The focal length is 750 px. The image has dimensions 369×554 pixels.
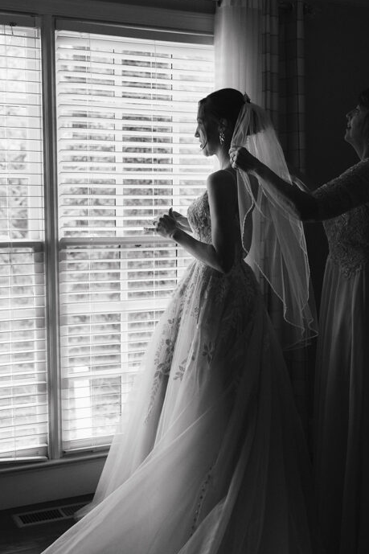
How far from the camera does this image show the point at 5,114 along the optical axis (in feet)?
11.1

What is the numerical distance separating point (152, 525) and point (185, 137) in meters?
2.01

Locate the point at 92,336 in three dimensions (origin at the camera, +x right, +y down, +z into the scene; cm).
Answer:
(-44, 29, 359)

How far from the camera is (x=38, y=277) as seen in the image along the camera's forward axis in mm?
3507

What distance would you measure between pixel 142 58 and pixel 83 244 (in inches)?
37.4

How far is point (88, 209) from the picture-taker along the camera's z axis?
357 centimetres

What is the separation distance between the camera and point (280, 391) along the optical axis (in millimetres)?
2694

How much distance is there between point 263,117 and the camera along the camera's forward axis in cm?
282

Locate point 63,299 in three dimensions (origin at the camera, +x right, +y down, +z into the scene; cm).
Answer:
(-57, 11, 354)

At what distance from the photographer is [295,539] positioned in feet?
8.04

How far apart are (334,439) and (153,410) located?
0.72 metres

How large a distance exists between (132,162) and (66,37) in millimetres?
644

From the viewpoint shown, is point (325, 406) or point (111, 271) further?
point (111, 271)

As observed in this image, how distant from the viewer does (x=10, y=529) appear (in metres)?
3.31

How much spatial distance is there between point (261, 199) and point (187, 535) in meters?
1.24

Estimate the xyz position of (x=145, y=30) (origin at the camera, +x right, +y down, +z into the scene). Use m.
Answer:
(-0.19, -1.19, 3.64)

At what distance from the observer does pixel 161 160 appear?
12.2 feet

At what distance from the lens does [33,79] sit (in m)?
3.43

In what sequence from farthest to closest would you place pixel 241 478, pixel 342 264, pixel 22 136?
pixel 22 136 → pixel 342 264 → pixel 241 478

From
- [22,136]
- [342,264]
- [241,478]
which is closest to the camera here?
[241,478]

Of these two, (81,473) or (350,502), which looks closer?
(350,502)

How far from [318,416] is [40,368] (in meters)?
1.33

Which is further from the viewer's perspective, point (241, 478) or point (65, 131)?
point (65, 131)
